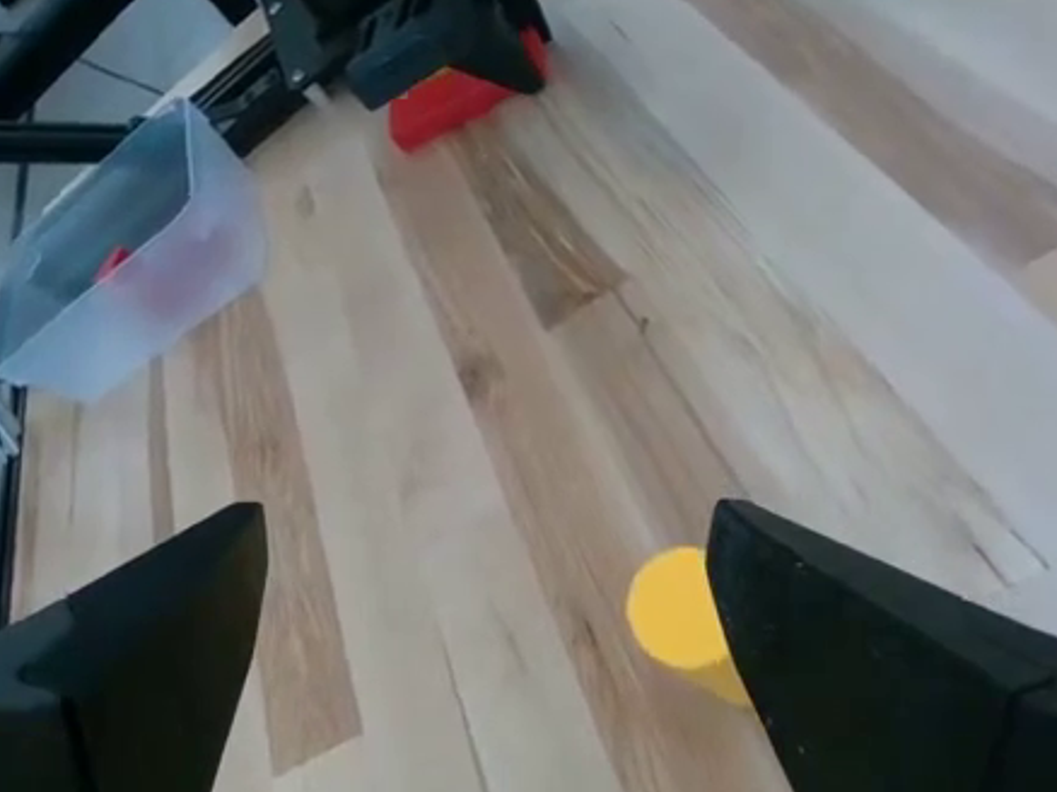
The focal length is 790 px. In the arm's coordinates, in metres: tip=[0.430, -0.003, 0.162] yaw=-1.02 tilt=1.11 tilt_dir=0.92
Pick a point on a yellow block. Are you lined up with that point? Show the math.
Yellow block: at (674, 614)
Where the gripper would land, going straight down: (797, 750)
Error right in the picture ≈ -0.008 m
Error up in the picture ≈ 0.023 m
Picture right, in the arm's axes = (cos(yaw), sin(yaw)) = (cos(-1.02), sin(-1.02)) = (0.523, -0.852)
Picture up, in the arm's axes = (-sin(yaw), cos(yaw)) = (0.852, 0.523)
Move = error right · picture right + error up · picture up = -0.008 · (0.523, -0.852) + 0.023 · (0.852, 0.523) = (0.015, 0.019) m
Goal = tip + move = (0.430, -0.003) + (0.015, 0.019) = (0.445, 0.016) m
Distance to move = √(0.015² + 0.019²) = 0.024 m
Lined up (within 0.02 m)? 0.024 ≥ 0.02, so no
